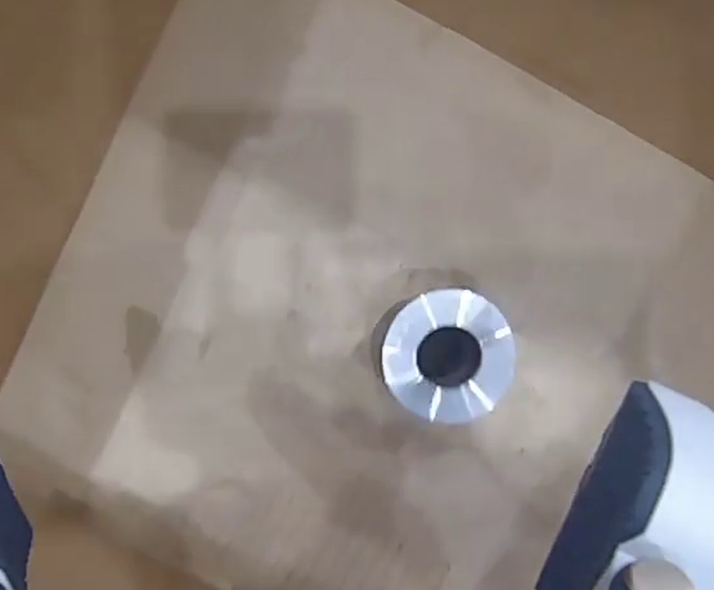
Query: Please compute the straight-line distance between the box floor at pixel 242,112 and pixel 313,206.
A: 0.043 m B: 0.168 m C: 0.085 m
Result: A
Query: Find the depth of pixel 206,311.
A: 0.234 m B: 0.386 m
Result: A
Query: How far does the camera sit from the box floor at pixel 242,112?
A: 0.854 m B: 0.234 m C: 0.447 m
Result: B
Query: What distance separates pixel 614,197 from the camera?
A: 0.236 m B: 0.369 m
Result: A
Query: Tell me if pixel 661,375 is beyond 0.4 m from the camera.
A: Yes B: No
Result: B
